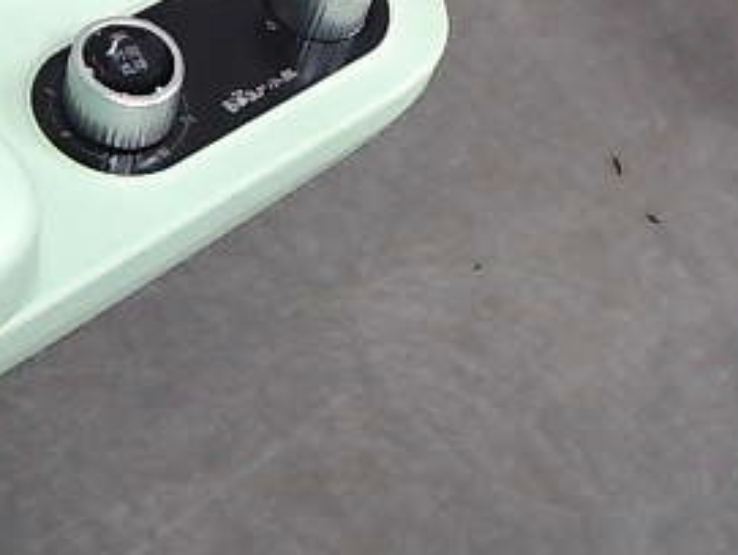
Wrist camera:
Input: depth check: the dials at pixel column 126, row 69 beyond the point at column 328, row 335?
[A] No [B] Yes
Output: A
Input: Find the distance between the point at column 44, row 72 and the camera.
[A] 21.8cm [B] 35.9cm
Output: B
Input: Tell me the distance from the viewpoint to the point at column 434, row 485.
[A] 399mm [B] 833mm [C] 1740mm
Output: A
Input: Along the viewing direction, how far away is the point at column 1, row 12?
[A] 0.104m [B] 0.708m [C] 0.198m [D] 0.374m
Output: D
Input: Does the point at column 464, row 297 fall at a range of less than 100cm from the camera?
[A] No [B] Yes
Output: B
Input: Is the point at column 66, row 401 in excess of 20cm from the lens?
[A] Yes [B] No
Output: A
